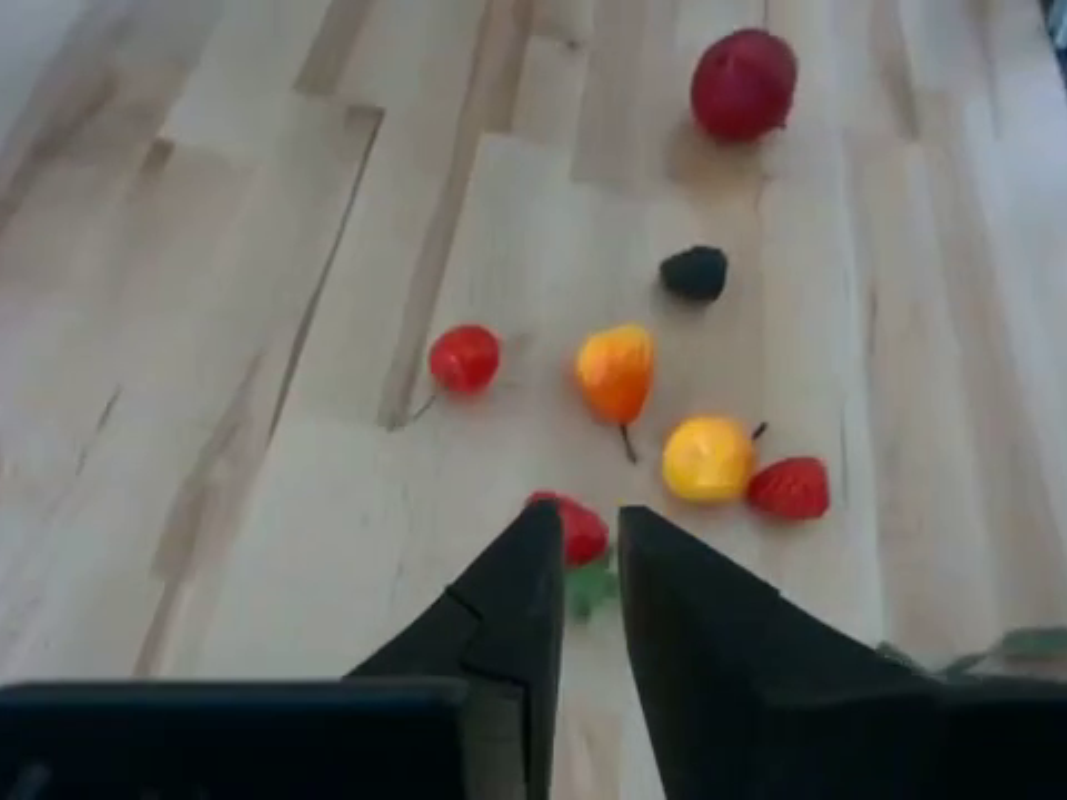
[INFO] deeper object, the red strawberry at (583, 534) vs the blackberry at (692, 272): blackberry
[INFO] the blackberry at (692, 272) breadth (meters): 0.027
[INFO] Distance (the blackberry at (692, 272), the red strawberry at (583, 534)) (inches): 4.9
